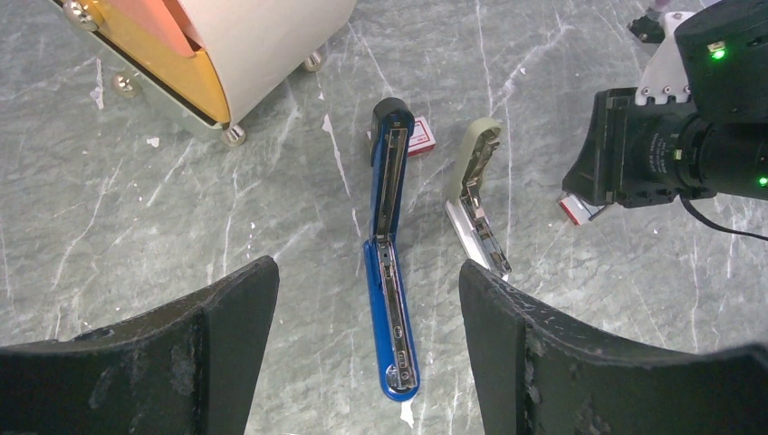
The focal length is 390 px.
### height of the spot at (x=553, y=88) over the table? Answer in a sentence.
Its height is 0.0 cm.

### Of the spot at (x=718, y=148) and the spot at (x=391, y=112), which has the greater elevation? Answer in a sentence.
It's the spot at (x=718, y=148).

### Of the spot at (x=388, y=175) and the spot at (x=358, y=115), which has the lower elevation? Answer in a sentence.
It's the spot at (x=358, y=115).

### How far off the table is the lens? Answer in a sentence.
It's 38.7 cm up.

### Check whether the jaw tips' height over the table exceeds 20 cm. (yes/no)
Yes

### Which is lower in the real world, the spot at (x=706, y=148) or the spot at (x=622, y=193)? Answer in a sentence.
It's the spot at (x=622, y=193).

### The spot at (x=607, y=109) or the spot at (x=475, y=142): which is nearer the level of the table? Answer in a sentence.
It's the spot at (x=475, y=142).

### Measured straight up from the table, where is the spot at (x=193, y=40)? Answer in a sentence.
Its height is 18.1 cm.

